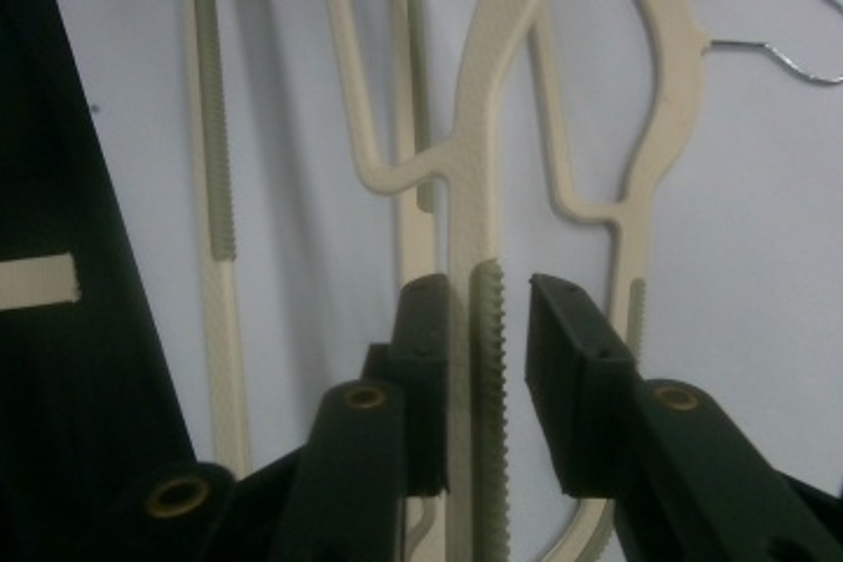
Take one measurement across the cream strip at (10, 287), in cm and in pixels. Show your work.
Physical size: about 1.6 cm
Endpoints: (7, 260), (13, 308)
Apparent size = sqrt((13 - 7)^2 + (308 - 260)^2) = 48 px
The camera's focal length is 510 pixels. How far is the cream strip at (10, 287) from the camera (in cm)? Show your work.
Depth = focal length * physical size / apparent size = 510 * 1.6 / 48 = 17.0 cm
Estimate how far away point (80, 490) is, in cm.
15.3
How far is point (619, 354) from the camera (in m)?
0.07
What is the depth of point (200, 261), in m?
0.17
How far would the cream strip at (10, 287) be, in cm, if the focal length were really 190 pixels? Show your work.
Depth = focal length * physical size / apparent size = 190 * 1.6 / 48 = 6.3 cm
